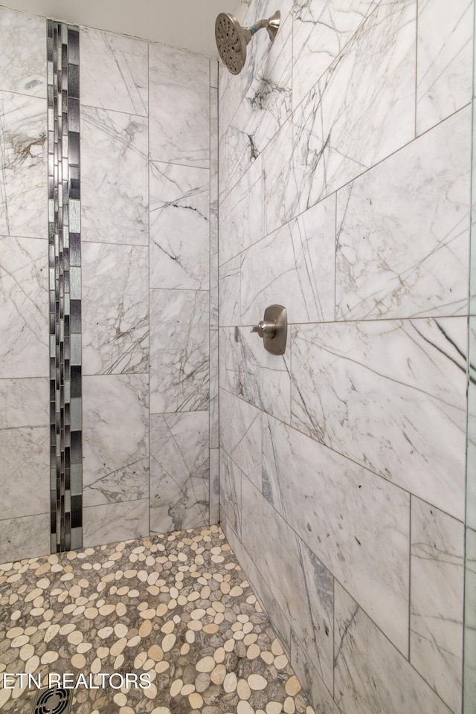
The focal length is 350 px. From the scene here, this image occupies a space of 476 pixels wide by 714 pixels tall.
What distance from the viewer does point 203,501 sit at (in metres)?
1.72

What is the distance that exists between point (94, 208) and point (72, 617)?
5.09 ft

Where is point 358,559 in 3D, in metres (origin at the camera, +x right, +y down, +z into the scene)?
(0.24, 0.40, 0.68)

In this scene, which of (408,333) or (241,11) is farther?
(241,11)

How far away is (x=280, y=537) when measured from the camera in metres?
1.03

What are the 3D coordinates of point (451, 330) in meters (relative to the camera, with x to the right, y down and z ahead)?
(0.29, -0.04, 0.47)

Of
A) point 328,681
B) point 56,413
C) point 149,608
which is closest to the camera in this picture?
point 328,681

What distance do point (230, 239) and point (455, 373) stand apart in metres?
1.18

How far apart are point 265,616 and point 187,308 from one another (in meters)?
1.24

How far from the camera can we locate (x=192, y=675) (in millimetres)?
981

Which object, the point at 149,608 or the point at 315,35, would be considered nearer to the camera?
the point at 315,35

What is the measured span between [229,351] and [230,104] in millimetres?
1030

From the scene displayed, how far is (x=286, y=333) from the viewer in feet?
3.16

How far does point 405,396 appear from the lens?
0.56 m

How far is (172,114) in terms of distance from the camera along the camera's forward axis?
157 cm

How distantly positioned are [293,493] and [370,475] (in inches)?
13.8

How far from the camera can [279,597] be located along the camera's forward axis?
1.05 m

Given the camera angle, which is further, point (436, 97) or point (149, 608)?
point (149, 608)

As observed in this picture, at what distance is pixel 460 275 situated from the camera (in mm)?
463

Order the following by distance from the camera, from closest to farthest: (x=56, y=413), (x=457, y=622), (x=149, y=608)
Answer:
(x=457, y=622) → (x=149, y=608) → (x=56, y=413)

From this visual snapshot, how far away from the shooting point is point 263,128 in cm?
112

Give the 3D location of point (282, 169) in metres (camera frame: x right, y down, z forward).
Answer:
(0.13, -0.53, 0.98)

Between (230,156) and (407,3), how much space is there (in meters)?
0.99
